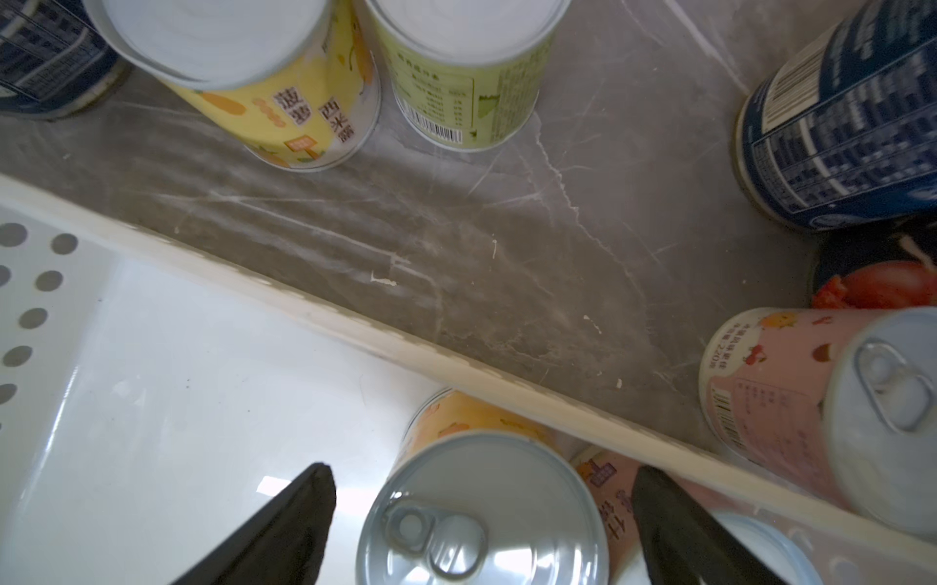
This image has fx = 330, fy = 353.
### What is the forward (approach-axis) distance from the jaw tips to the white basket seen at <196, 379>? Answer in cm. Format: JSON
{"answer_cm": 5.7}

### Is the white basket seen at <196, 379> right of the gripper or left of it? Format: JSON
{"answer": "left"}

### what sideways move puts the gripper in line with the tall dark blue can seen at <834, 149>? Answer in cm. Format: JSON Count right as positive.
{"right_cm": 13.9}

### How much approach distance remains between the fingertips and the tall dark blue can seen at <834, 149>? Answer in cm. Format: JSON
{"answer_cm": 7.9}

